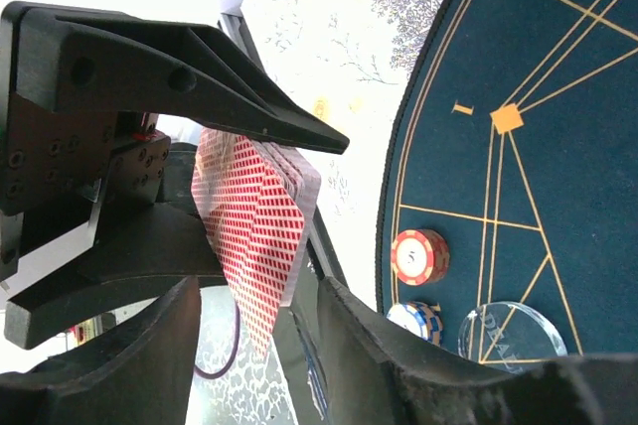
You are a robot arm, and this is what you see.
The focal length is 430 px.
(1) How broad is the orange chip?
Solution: about 0.041 m
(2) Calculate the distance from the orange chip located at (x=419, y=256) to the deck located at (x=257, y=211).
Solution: about 0.184 m
